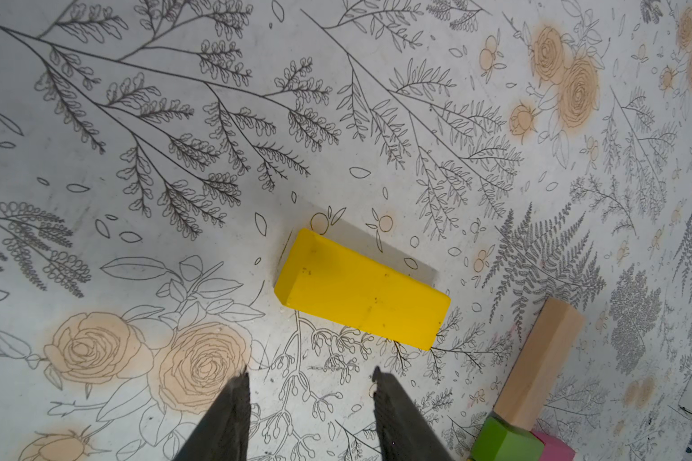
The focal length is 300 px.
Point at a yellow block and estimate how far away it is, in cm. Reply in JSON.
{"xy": [333, 284], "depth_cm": 12.6}
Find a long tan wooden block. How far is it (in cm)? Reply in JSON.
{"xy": [558, 327], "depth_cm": 20.9}
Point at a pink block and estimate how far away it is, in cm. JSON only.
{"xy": [558, 456], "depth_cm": 24.7}
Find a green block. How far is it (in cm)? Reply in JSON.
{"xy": [506, 448], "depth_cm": 20.9}
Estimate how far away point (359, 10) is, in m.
0.12
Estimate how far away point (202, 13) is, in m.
0.10
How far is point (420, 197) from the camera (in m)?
0.16
